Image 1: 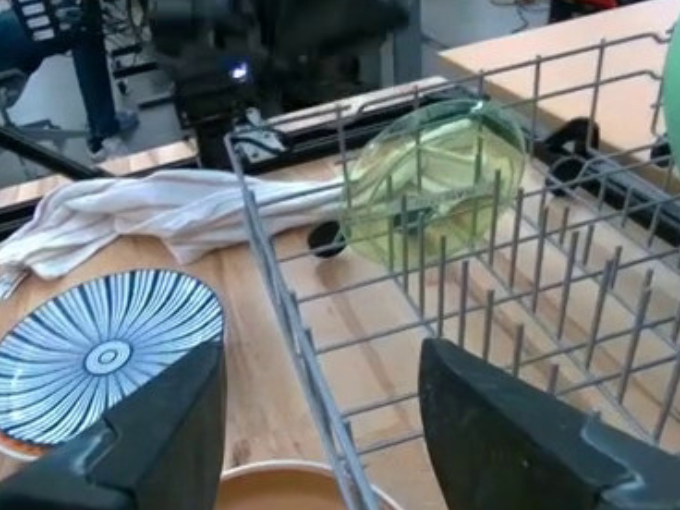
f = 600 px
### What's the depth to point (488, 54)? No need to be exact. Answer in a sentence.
The photo places point (488, 54) at a depth of 112 cm.

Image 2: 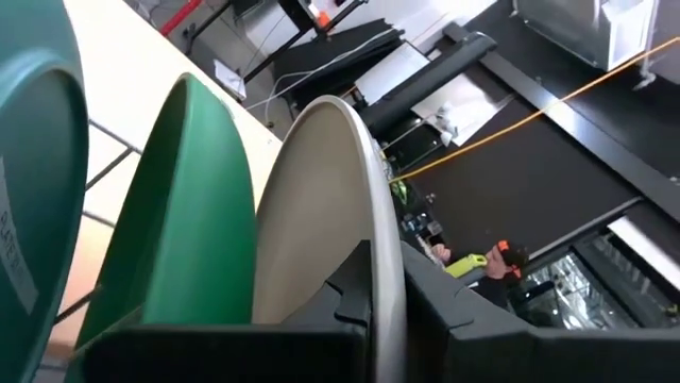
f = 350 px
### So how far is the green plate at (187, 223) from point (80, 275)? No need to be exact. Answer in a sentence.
Measured in 3D, the distance from the green plate at (187, 223) to point (80, 275) is 31 cm.

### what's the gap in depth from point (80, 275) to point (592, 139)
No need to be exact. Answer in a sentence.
Taking point (80, 275) as the reference, point (592, 139) is farther away by 259 cm.

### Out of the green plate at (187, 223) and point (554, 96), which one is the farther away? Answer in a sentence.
Between point (554, 96) and the green plate at (187, 223), the one that lies farther from the camera is point (554, 96).

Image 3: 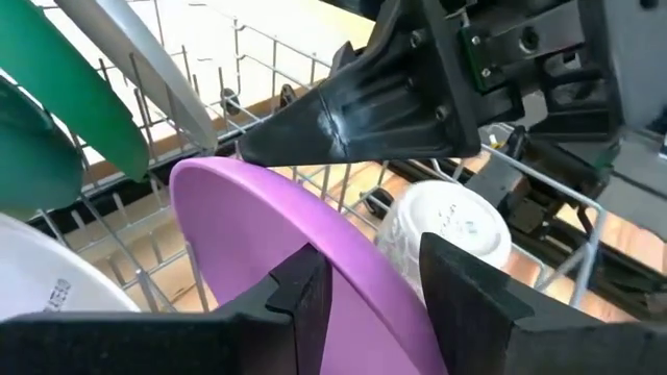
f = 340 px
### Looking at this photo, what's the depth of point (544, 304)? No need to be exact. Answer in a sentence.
Point (544, 304) appears at a camera distance of 6 cm.

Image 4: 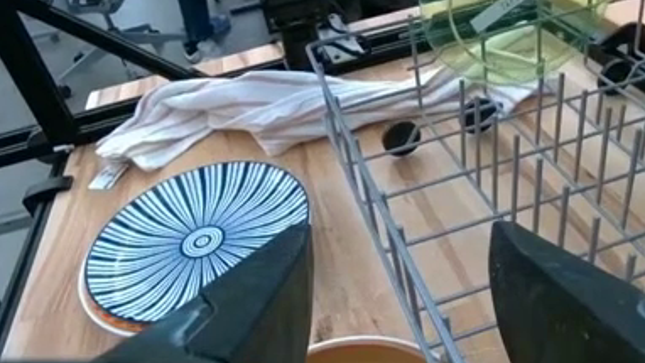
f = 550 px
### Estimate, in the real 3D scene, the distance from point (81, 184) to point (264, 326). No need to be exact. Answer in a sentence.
Point (81, 184) and point (264, 326) sit about 72 cm from each other.

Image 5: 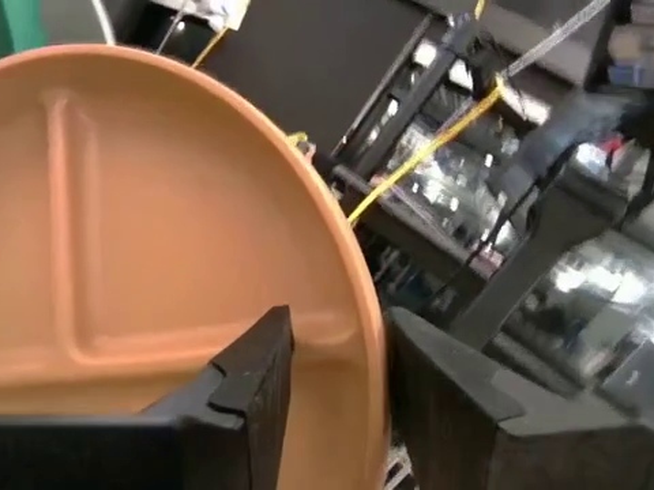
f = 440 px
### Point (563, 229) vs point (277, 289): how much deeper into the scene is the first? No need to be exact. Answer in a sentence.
Along the optical axis, point (563, 229) is offset behind point (277, 289) by 35 cm.

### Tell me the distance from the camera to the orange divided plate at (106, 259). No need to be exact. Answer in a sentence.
Along the camera's viewing axis, the orange divided plate at (106, 259) is 13 cm out.

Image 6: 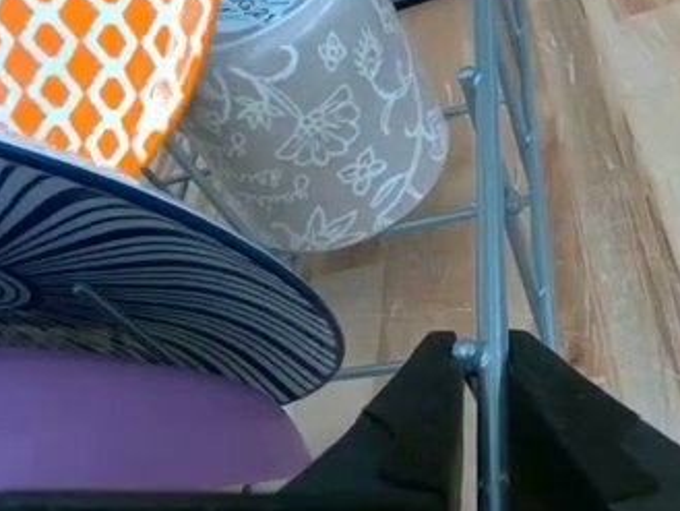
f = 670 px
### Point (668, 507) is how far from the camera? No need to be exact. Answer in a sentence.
Looking through the camera, point (668, 507) is about 5 cm away.

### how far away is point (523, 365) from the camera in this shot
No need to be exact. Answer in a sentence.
Point (523, 365) sits 9 cm from the camera.

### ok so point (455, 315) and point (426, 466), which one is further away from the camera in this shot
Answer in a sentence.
Comparing point (455, 315) with point (426, 466), the object at greater depth is point (455, 315).

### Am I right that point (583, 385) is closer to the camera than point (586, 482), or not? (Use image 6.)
no

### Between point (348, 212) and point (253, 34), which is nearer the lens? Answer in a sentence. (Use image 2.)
Of the two, point (253, 34) and point (348, 212), the one nearest the camera is point (348, 212).

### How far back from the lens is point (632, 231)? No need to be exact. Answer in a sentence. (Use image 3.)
The photo places point (632, 231) at a depth of 44 cm.

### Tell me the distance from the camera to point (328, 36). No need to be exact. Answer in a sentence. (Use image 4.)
The z-distance from the camera to point (328, 36) is 87 cm.

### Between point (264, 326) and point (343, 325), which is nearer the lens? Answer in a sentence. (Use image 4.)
In the depth comparison of point (343, 325) and point (264, 326), the closer one is point (264, 326).

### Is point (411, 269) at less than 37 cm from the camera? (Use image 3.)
yes

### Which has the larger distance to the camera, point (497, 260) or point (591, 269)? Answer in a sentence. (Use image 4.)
Checking point (497, 260) against point (591, 269), the farther from the camera turns out to be point (497, 260).

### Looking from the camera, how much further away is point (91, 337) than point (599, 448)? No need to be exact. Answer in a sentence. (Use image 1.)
Point (91, 337) is more remote from the camera than point (599, 448) by 46 cm.

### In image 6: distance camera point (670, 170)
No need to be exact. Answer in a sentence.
The distance from the camera to point (670, 170) is 28 cm.

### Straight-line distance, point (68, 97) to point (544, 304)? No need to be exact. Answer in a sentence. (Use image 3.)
distance from point (68, 97) to point (544, 304) is roughly 27 cm

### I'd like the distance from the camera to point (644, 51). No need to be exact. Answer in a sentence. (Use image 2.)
Relative to the camera, point (644, 51) sits at a depth of 276 cm.

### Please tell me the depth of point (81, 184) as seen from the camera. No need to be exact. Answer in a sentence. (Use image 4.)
The distance from the camera to point (81, 184) is 72 cm.

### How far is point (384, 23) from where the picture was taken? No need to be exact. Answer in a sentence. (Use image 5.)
Point (384, 23) has a depth from the camera of 325 cm.

